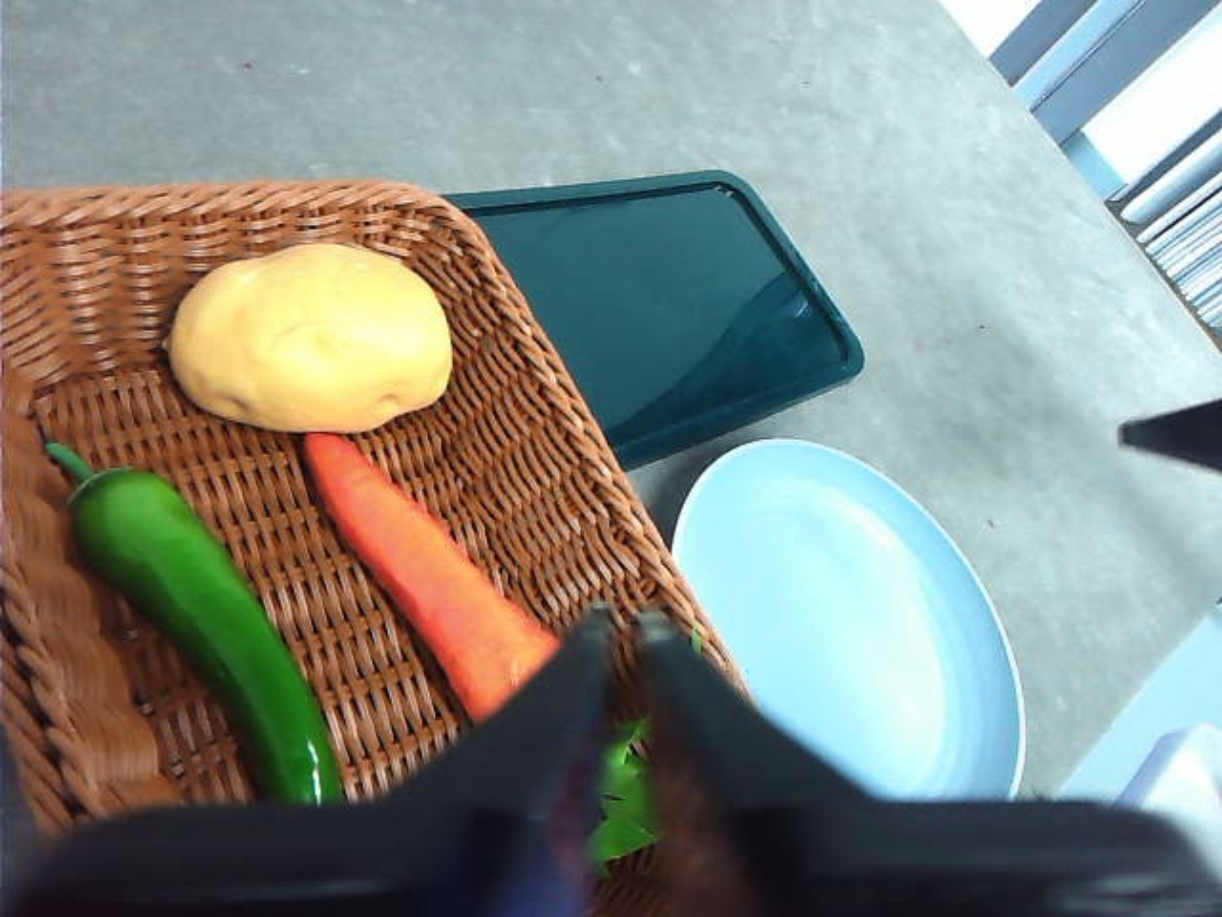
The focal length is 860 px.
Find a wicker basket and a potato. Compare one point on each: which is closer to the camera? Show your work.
Wicker basket: pixel (520, 432), depth ≈ 33.7 cm
Potato: pixel (308, 337), depth ≈ 27.9 cm
Depths: 27.9 < 33.7
Closer: potato
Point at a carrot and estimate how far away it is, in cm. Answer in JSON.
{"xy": [432, 564], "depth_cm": 29.0}
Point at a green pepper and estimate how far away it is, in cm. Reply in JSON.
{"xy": [193, 591], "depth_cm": 25.0}
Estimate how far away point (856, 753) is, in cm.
38.8
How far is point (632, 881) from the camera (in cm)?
28.8
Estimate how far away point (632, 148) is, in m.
0.545
